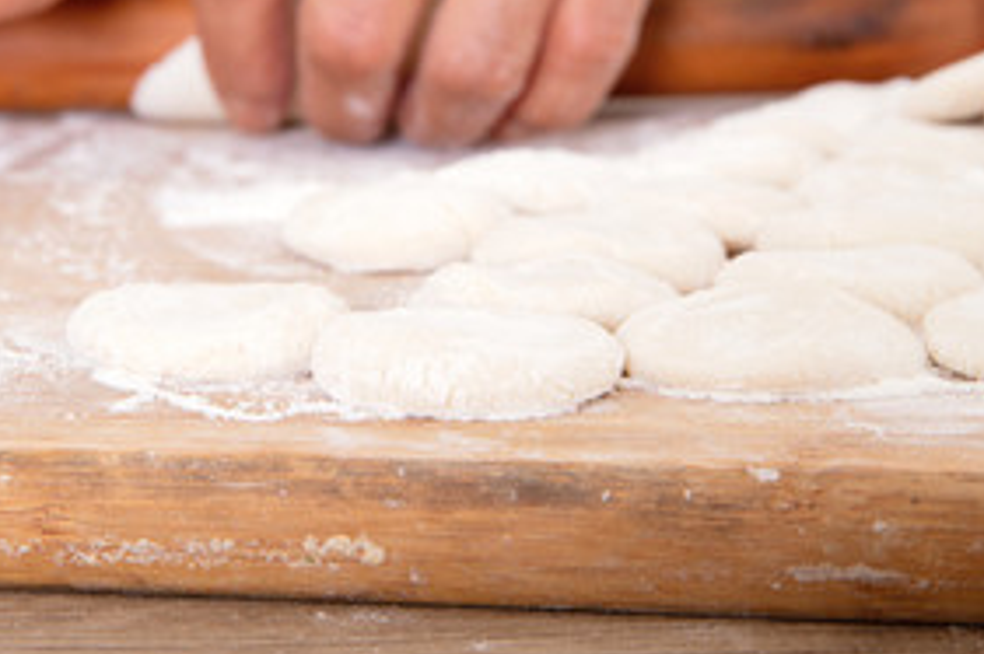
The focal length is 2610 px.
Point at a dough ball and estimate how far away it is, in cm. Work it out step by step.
Pixel: (463, 361)
Edges: (316, 361), (621, 365)
Size in pixels = √((621 - 316)² + (365 - 361)²) = 305 px
True size ≈ 5.0 cm
Distance from the camera = focal length × true size / size in pixels = 2610 × 5.0 / 305 = 42.8 cm
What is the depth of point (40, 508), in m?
0.410
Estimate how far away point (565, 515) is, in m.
0.403
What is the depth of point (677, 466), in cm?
40.2
